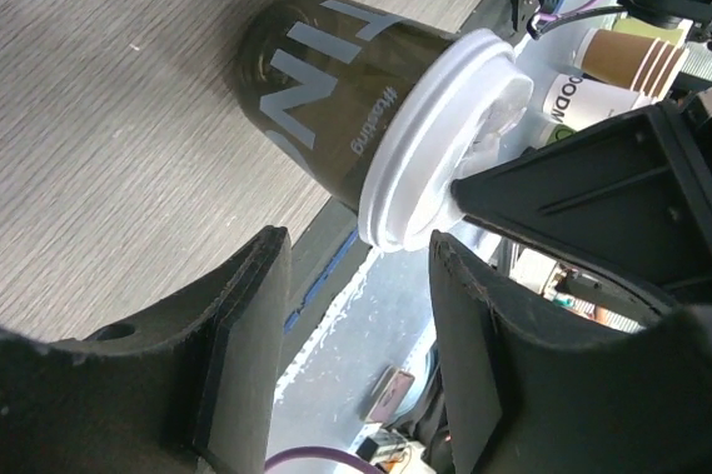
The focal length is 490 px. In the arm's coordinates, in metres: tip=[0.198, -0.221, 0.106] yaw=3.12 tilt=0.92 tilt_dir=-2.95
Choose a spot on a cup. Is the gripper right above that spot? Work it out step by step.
Cup: pixel (318, 99)
Where the gripper would land: (166, 123)
Error right in the image ≈ 0.028 m
Error up in the image ≈ 0.020 m
Image right, in the arm's axes = (cos(yaw), sin(yaw)) = (cos(3.12), sin(3.12)) = (-1.000, 0.022)
Image up, in the arm's axes = (-sin(yaw), cos(yaw)) = (-0.022, -1.000)
Move = error right × image right + error up × image up = 0.028 × (-1.000, 0.022) + 0.020 × (-0.022, -1.000) = (-0.028, -0.019) m
Goal = tip + move = (0.198, -0.221) + (-0.028, -0.019) = (0.170, -0.240) m
Length of the move = √((-0.028)² + (-0.019)²) = 0.034 m
Lined up (within 0.02 m)? 0.034 ≥ 0.02, so no
